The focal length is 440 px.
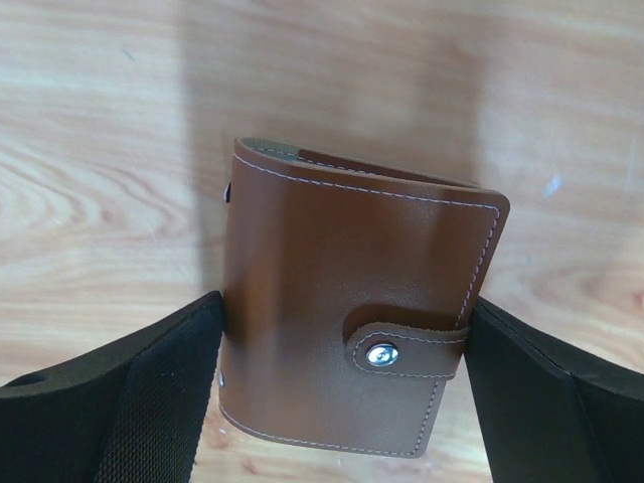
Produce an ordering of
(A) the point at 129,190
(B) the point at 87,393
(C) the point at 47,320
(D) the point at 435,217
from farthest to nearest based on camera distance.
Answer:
(C) the point at 47,320
(A) the point at 129,190
(D) the point at 435,217
(B) the point at 87,393

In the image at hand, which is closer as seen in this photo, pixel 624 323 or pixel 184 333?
pixel 184 333

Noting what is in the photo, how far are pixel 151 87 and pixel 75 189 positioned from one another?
0.04 metres

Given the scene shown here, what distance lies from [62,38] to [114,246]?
0.06m

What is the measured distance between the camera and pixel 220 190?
0.444 feet

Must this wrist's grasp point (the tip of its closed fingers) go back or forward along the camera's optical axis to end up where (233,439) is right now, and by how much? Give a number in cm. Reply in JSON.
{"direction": "forward", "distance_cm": 4.1}

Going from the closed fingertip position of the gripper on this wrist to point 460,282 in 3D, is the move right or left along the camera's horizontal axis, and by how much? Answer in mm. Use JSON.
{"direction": "right", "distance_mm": 29}

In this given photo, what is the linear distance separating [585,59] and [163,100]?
0.12m

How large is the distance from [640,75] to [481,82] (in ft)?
0.14

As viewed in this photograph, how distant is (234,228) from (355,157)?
0.133ft

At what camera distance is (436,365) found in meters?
0.12

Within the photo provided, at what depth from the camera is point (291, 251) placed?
0.375ft

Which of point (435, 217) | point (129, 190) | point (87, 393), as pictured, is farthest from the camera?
point (129, 190)

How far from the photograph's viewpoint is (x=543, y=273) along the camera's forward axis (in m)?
0.14

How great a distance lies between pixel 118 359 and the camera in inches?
3.40

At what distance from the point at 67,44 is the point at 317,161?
7.2 centimetres

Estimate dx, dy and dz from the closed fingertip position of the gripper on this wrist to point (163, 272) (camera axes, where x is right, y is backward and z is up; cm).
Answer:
(-6.2, -0.2, 1.0)

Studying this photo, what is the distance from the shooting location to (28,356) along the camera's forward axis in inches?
6.80

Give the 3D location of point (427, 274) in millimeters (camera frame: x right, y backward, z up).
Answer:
(28, -113, -9)

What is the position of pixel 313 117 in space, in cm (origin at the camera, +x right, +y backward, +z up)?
(-0.2, -12.3, 3.5)

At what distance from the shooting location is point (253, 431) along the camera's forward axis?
14.1 cm

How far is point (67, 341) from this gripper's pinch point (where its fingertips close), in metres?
0.11

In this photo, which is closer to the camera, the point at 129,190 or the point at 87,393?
the point at 87,393

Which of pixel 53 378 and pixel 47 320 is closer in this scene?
pixel 53 378

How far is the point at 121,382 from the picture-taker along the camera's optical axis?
0.08 meters

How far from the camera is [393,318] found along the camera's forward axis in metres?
0.12

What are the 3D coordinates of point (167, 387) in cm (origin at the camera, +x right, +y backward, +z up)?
(-3.4, -9.8, -3.2)
